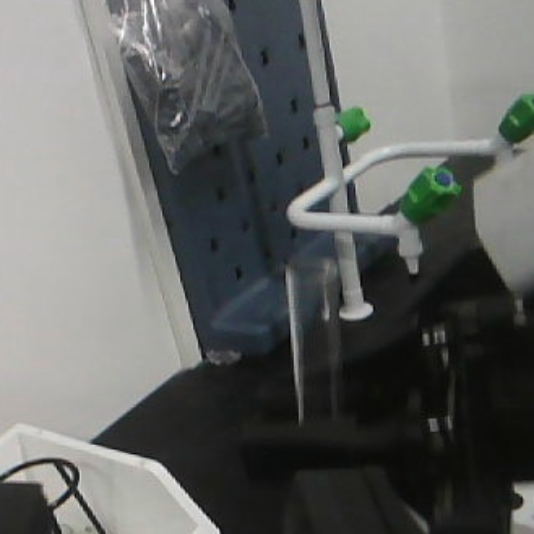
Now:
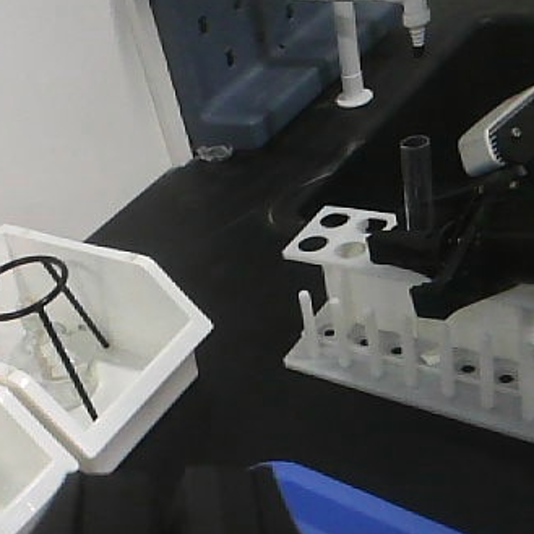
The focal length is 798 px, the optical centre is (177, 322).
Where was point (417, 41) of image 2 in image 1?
[412, 268]
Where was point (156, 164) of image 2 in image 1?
[167, 366]
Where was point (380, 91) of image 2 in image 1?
[380, 306]
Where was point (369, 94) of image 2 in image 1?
[369, 309]
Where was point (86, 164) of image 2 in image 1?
[101, 366]
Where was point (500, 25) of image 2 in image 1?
hidden
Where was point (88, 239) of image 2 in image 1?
[98, 438]
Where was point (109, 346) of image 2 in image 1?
out of view
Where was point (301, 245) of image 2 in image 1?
hidden
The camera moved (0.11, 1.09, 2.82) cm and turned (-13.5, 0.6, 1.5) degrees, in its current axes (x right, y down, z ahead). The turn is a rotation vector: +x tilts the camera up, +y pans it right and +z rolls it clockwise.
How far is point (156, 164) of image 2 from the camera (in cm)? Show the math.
In image 1: (167, 366)
Lens distortion: small
Without the rotation = (167, 366) rotated by (13.5, -0.6, -1.5) degrees = (157, 177)
Disparity in y = 177 - 164 = 13 px
Pixels from centre = 177 - 322 = -145 px
Depth = (focal length × move down - pixels from centre × move ahead) / disparity = (798 × 1.09 - (-145) × 2.82) / 13 = (869.82 - (-408.9)) / 13 = 1278.72 / 13 = 98.4 cm
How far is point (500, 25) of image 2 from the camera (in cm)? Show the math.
In image 1: hidden, so can't triangulate
Estimated depth ≈ 105.0 cm
